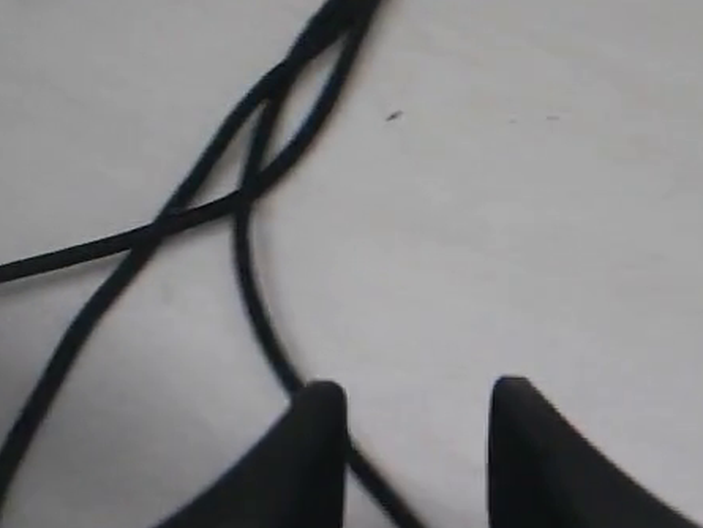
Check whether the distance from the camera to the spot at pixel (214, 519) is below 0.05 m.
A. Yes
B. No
B.
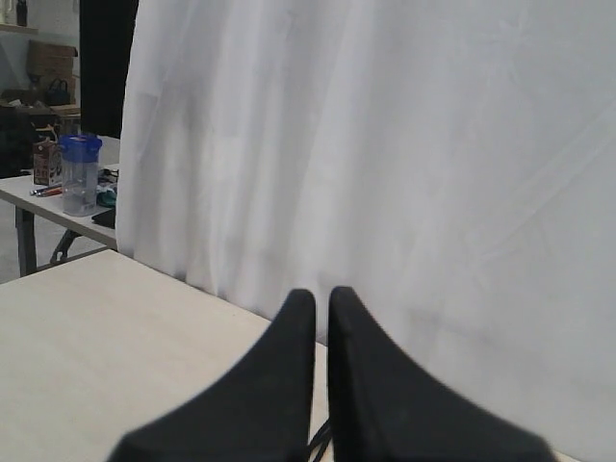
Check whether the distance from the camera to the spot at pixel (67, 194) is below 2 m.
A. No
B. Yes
B.
